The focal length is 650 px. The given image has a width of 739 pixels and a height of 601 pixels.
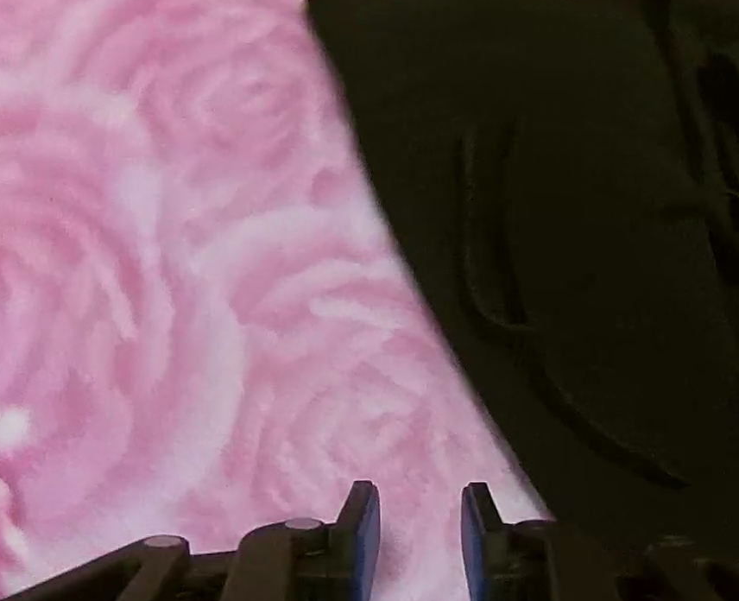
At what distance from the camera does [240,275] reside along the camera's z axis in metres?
0.198

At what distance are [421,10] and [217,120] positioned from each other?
10.0 centimetres

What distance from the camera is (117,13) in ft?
0.699

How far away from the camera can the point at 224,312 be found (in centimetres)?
19.3

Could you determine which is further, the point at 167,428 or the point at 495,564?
the point at 167,428

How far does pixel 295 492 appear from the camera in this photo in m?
0.185

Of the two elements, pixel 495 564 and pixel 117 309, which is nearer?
pixel 495 564

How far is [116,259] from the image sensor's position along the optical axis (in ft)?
0.611

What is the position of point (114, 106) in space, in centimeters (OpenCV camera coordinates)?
(-8.7, -6.6, 20.0)

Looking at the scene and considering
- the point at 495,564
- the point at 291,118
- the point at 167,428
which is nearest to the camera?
the point at 495,564

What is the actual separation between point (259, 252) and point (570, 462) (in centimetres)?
12.4

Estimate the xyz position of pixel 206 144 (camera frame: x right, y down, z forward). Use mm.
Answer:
(-55, -52, 206)

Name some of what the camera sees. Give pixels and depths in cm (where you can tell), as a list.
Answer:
- black garment (653, 240)
- pink rose-print blanket (90, 205): 18.8 cm

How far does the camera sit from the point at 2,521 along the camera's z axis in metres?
0.152

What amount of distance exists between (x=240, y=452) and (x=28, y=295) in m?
0.080

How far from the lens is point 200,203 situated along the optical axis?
20.0cm

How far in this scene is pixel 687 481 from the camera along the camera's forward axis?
209 millimetres

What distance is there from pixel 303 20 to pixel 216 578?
8.45 inches
